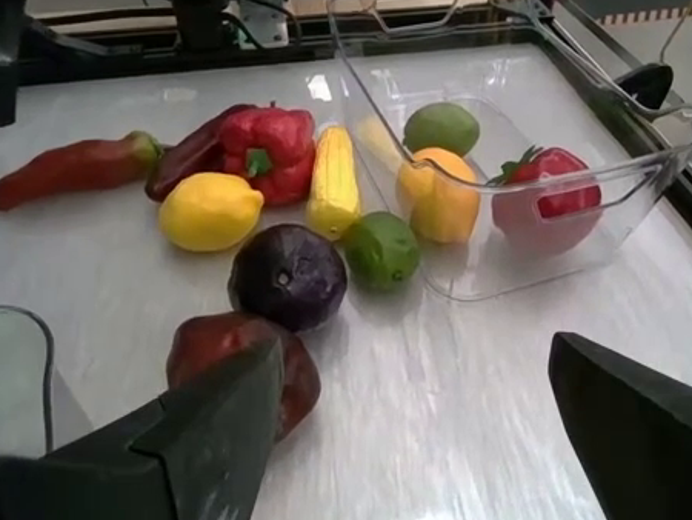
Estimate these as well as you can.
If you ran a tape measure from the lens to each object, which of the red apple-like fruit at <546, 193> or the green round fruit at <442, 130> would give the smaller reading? The red apple-like fruit.
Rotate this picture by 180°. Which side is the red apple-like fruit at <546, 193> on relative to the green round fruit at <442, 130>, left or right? Left.
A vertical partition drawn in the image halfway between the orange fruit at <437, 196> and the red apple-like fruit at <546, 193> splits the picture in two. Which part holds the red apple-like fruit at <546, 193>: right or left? Right.
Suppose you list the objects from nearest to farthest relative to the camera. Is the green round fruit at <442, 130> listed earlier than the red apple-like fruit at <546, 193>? No.
